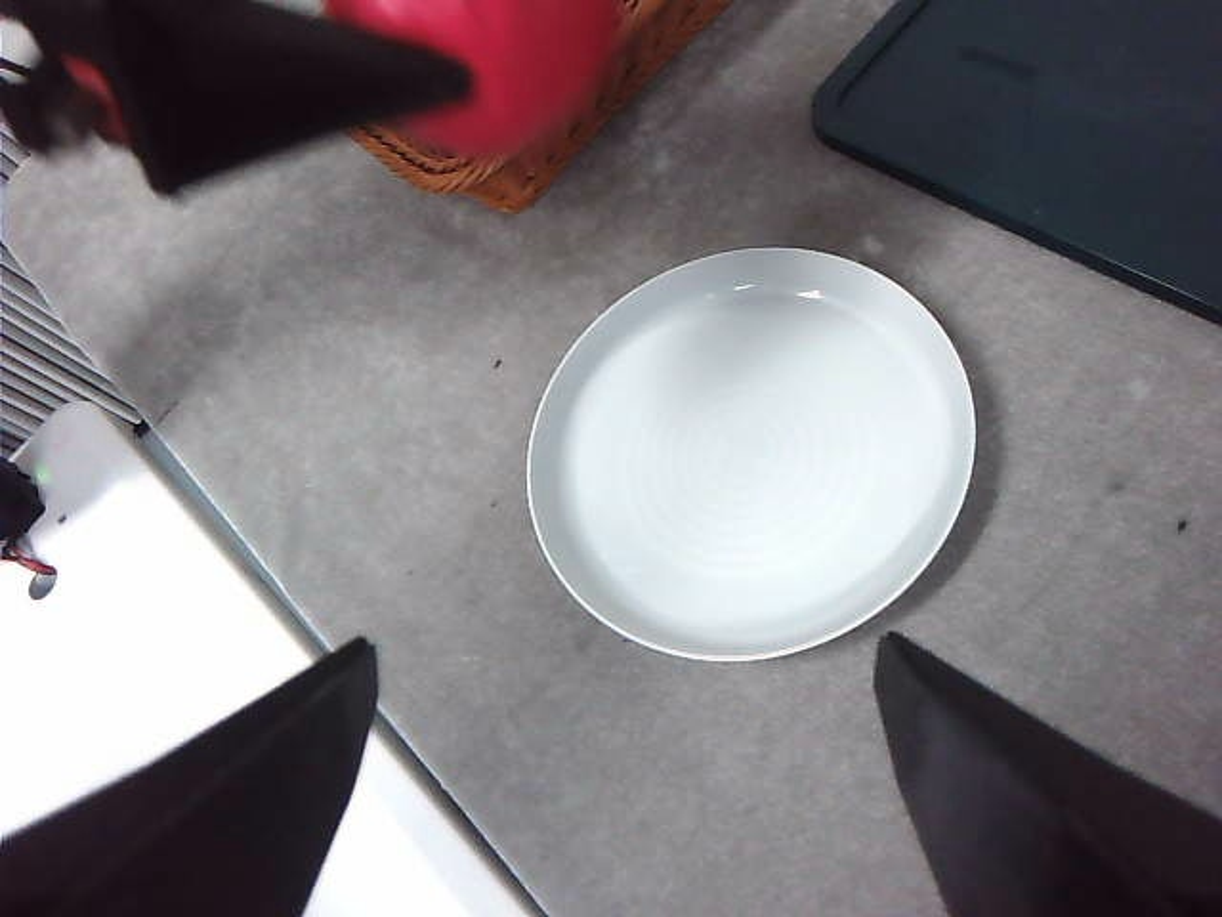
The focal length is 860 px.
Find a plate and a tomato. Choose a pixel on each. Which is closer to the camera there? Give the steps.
Plate: at (749, 449), depth ~ 36.6 cm
Tomato: at (501, 65), depth ~ 23.1 cm
Depths: 23.1 < 36.6
Closer to the camera: tomato
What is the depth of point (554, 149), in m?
0.453
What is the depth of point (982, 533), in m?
0.324
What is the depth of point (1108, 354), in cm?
33.5
